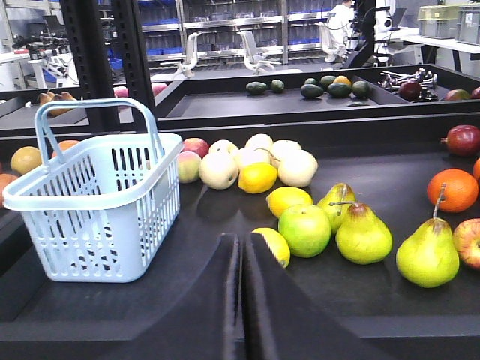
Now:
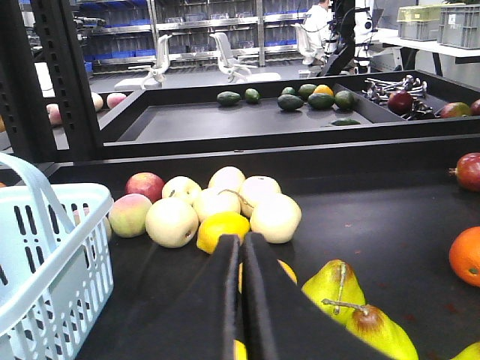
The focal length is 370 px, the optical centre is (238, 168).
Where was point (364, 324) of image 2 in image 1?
[355, 212]
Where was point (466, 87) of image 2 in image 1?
[469, 77]
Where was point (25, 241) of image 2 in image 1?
[117, 175]
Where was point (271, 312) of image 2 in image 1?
on the gripper
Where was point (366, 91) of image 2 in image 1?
[381, 82]
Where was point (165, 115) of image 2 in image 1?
[201, 101]
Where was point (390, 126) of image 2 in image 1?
[396, 107]
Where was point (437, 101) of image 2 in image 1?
[444, 90]
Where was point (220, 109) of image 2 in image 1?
[249, 97]
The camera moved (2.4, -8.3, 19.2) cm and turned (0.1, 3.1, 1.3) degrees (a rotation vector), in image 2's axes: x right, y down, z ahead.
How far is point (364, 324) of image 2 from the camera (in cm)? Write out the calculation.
In image 1: (355, 212)
Lens distortion: small
With the camera's turn undone = (355, 212) rotated by (-0.1, -3.1, -1.3) degrees = (334, 210)
Disparity in y = 210 - 324 = -114 px
Pixels from centre = 210 - 168 = 42 px
Depth = (focal length * move down - pixels from centre * move ahead) / disparity = (370 * (-8.3) - 42 * 19.2) / (-114) = (-3071 - 806.4) / (-114) = -3877.4 / (-114) = 34.0 cm
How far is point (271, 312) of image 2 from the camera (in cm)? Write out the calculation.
In image 1: it moves with the camera, so can't triangulate
Estimated depth: about 7.4 cm
